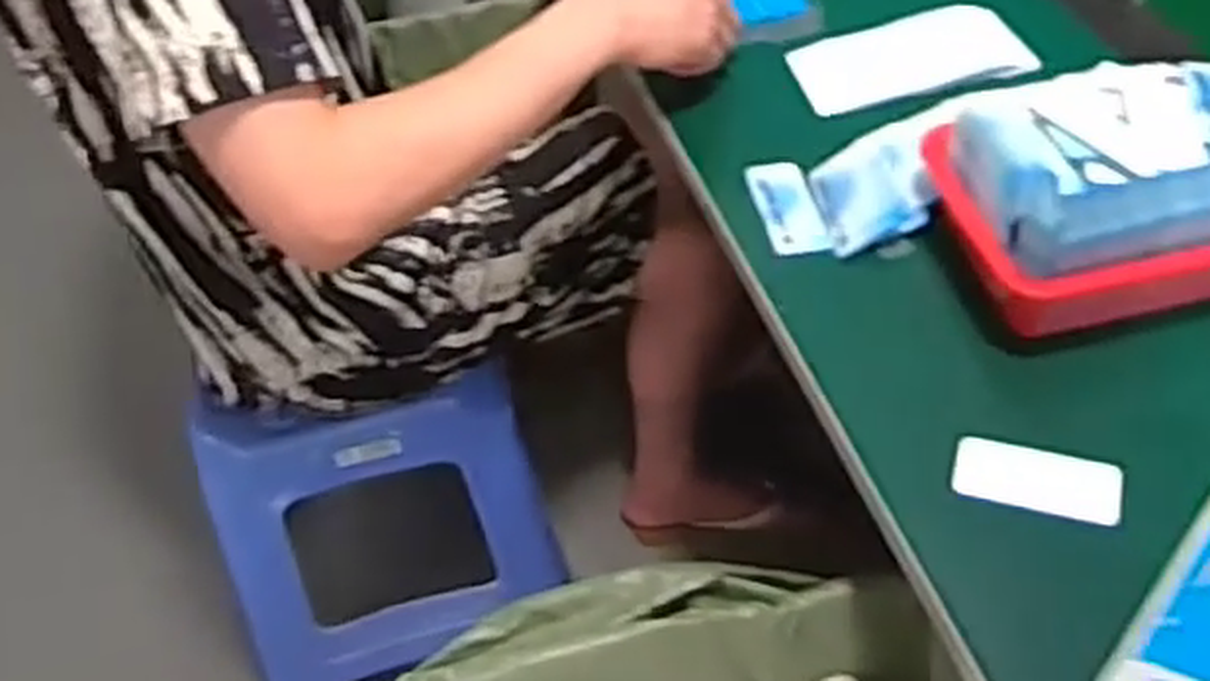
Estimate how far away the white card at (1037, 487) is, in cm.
63.6
